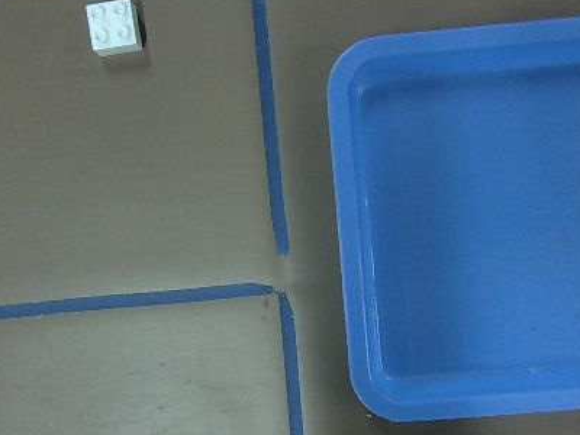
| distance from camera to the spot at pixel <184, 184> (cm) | 49.8 |
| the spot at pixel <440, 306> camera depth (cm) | 49.0 |
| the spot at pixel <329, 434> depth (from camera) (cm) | 49.2 |
